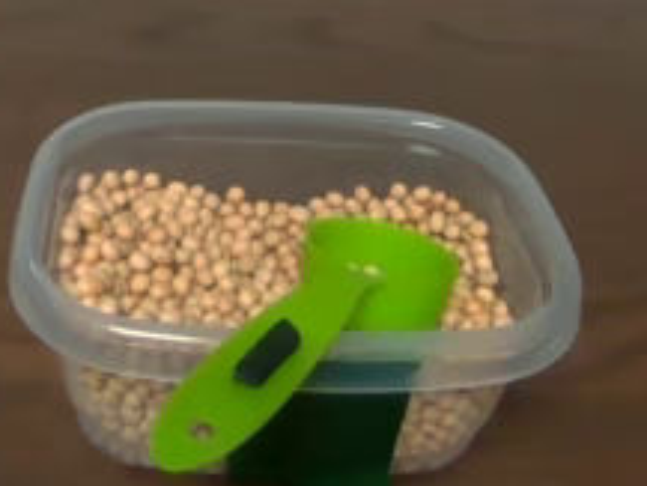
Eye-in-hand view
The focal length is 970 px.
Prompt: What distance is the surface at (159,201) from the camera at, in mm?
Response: Approx. 321 mm

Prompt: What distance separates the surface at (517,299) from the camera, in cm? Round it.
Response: Approx. 30 cm

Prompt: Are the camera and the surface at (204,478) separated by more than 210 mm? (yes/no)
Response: Yes

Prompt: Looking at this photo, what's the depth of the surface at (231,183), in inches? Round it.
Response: Approx. 13 in

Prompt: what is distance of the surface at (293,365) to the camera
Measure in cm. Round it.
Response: Approx. 23 cm

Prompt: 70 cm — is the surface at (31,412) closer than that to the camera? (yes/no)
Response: Yes

